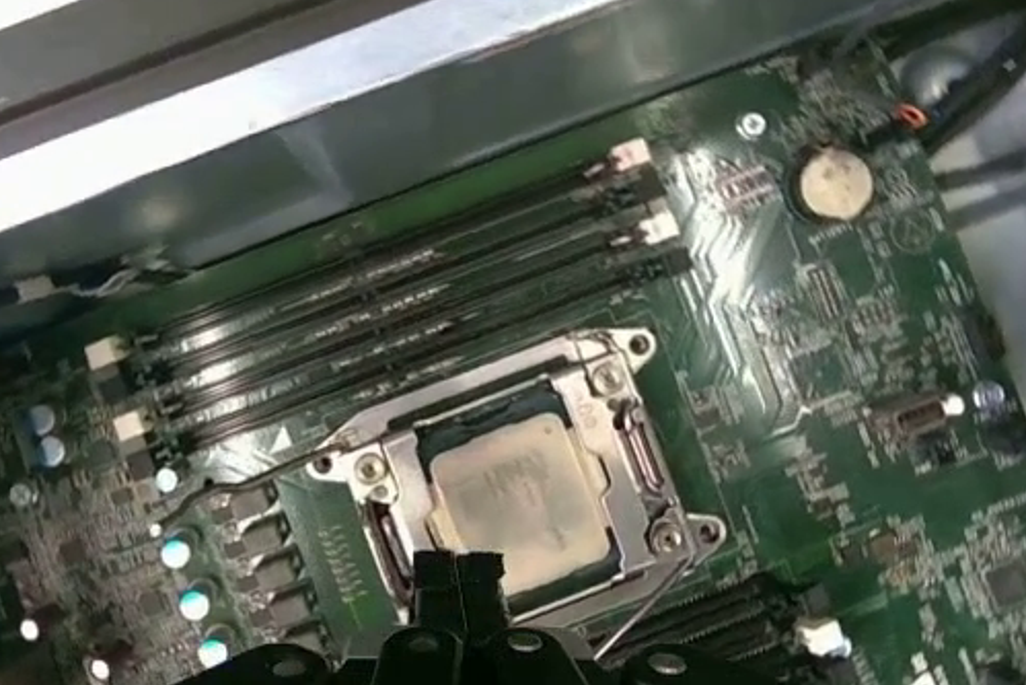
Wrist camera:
Hey, how wide's the coin battery in cm? Round it.
Answer: 2
What's the range from the camera to the cpu cover in cm? Round it.
Answer: 22
